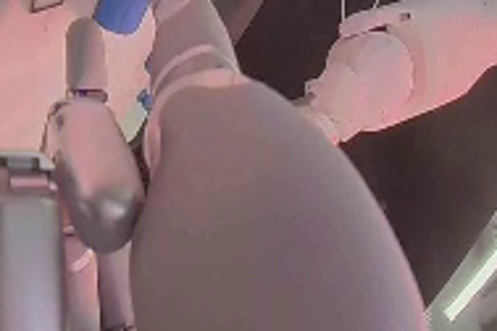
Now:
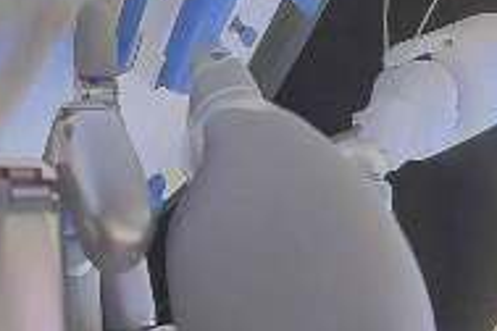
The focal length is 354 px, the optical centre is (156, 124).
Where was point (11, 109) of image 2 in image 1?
out of view
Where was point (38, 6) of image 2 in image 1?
out of view
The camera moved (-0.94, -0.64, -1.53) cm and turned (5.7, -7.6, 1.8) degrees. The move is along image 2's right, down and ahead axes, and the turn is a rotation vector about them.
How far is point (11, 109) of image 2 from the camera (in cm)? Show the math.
In image 1: out of view, so can't triangulate
Depth: about 14.0 cm
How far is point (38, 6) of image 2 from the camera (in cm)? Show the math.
In image 1: out of view, so can't triangulate
Depth: about 12.0 cm
